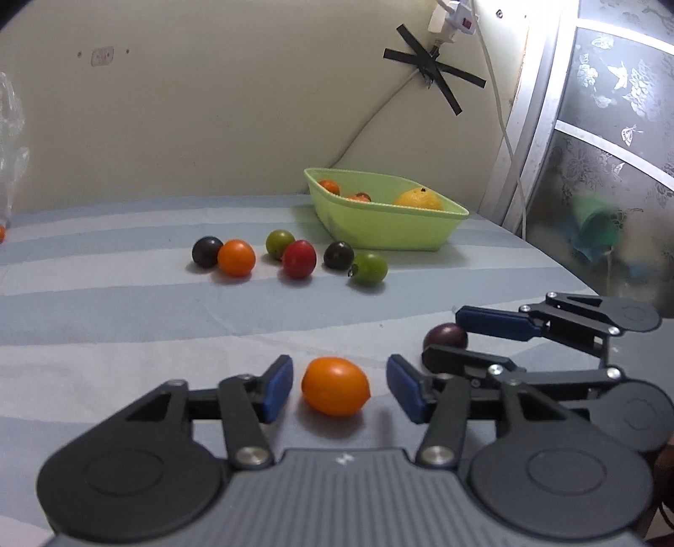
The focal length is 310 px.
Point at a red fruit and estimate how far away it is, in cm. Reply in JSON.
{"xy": [298, 263], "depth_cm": 23.9}
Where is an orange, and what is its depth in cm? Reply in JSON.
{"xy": [335, 386], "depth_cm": 13.2}
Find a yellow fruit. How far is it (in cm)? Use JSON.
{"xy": [422, 198], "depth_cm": 33.5}
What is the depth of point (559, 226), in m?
0.54
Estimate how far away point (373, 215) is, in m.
0.28
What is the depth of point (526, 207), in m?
0.60
